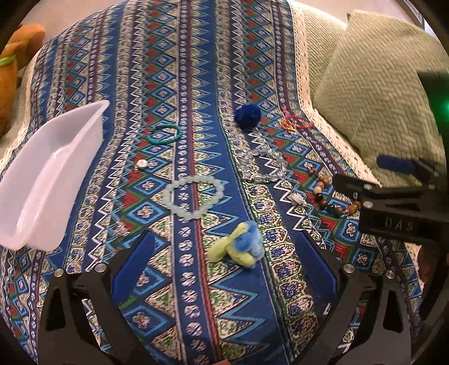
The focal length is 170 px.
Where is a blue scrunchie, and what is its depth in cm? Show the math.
Location: (247, 116)
Edges: (233, 117), (261, 117)
Span in pixels = 261 - 233 = 28 px
Physical span: about 4.4 cm
Distance = focal length * physical span / span in pixels = 170 * 4.4 / 28 = 26.7 cm
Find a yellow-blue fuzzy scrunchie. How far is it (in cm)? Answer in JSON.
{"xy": [238, 248], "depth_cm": 11.4}
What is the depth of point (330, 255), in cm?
7.3
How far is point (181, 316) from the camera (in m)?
0.097
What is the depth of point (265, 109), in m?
0.326
